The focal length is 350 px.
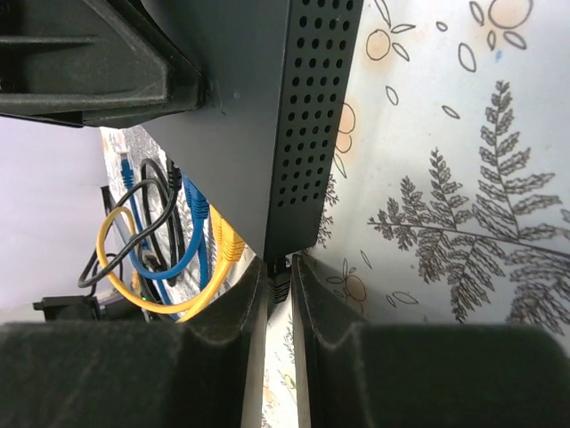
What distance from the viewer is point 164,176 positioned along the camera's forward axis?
0.993 feet

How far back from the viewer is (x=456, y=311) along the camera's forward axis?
94 millimetres

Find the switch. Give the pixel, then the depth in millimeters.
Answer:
[240,107], 117 millimeters

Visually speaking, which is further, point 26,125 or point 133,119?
point 26,125

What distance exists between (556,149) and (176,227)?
0.887 feet

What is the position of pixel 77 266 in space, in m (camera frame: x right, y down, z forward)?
(-0.439, 0.101, 0.732)

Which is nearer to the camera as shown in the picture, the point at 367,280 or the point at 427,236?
the point at 427,236

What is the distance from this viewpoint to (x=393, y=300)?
0.371 feet

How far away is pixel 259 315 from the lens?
9.5 cm

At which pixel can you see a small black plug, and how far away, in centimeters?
(280, 283), 14.8 centimeters

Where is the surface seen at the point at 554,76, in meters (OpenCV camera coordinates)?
(0.051, -0.027, 0.065)

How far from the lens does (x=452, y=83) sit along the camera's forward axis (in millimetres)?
81

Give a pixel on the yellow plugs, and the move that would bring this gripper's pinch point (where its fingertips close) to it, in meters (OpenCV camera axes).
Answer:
(227,242), offset (-0.028, -0.007, 0.029)

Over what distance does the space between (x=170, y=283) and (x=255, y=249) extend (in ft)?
0.797

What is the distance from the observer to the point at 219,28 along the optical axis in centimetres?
11.7

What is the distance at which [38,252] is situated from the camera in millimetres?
668

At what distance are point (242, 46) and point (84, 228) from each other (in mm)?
717

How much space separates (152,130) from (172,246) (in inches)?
4.83

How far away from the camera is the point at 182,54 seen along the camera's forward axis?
0.454 feet

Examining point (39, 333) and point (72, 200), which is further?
point (72, 200)
